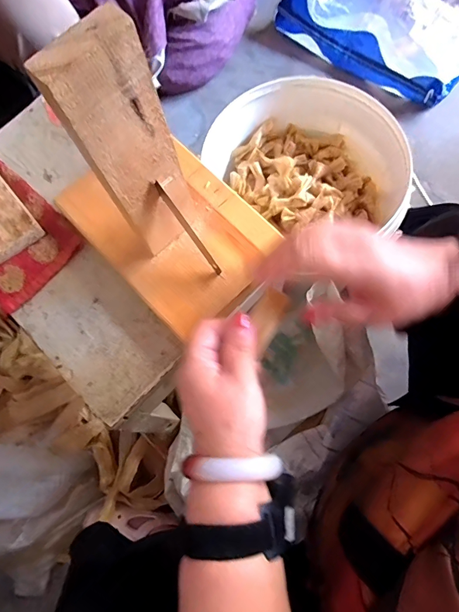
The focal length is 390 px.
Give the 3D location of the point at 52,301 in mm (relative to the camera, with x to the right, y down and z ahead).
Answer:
(-180, -3, 409)

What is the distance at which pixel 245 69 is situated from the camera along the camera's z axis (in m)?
1.069

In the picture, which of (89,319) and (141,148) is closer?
(141,148)

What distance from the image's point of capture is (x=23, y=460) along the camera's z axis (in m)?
0.625

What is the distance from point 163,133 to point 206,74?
0.860 m

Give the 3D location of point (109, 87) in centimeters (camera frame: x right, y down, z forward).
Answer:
(-6.7, -12.2, 23.3)

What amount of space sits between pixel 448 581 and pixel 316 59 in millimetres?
1167

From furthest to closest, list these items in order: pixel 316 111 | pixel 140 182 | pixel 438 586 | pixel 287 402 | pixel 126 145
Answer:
pixel 316 111 → pixel 287 402 → pixel 140 182 → pixel 126 145 → pixel 438 586

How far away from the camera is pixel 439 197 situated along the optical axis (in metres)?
0.918

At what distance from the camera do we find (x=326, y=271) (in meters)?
0.277

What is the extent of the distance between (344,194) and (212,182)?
28.8cm

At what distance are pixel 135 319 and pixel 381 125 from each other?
1.565 feet

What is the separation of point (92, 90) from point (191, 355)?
17.3 cm

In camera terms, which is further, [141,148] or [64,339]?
[64,339]

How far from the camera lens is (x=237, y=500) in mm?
252

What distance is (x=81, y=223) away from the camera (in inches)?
16.16

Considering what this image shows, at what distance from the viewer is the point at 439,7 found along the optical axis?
36.44 inches

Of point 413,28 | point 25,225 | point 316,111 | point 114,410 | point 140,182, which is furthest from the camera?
point 413,28

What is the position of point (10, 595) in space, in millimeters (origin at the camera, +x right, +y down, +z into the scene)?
(-413, 550, 720)

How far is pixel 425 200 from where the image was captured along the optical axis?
916mm

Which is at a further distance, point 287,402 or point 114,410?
point 287,402

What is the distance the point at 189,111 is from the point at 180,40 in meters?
0.153

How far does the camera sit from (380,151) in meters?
0.621
